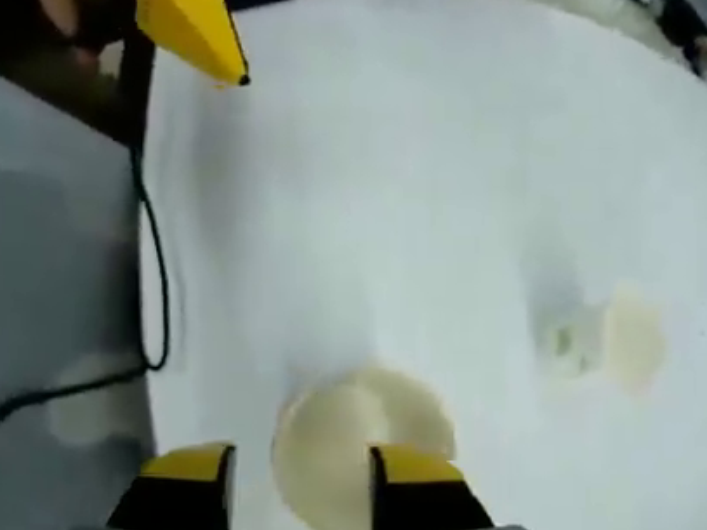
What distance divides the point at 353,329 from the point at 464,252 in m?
0.103

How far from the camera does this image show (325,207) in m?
0.267

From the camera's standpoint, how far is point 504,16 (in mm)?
381

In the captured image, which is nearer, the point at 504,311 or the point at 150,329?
the point at 150,329

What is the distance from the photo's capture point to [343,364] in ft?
0.784

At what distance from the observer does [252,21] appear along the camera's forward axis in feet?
1.045

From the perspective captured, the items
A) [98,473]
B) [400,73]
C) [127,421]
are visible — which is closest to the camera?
[98,473]

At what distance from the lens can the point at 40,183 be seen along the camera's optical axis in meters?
0.177

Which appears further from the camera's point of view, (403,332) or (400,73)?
(400,73)

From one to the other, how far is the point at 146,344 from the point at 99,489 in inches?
4.74

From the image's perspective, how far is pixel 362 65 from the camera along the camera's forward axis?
31.4 cm

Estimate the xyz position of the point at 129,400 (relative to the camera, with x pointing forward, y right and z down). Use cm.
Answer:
(22.8, -16.7, 10.3)

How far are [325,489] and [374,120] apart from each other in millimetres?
271

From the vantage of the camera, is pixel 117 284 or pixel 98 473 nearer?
pixel 98 473

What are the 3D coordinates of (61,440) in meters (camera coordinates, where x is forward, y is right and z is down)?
(0.165, -0.189, 0.116)

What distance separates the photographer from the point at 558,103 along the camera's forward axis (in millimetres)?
343

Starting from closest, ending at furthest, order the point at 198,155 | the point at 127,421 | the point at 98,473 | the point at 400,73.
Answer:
the point at 98,473
the point at 127,421
the point at 198,155
the point at 400,73

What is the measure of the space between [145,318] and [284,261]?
0.109 m

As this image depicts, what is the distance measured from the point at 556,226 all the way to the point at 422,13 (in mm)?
279

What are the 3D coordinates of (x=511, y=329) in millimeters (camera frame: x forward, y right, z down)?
(262, 123, 47)

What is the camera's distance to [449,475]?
8.8 cm

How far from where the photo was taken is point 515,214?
0.290m

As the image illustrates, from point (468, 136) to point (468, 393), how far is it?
0.214 metres
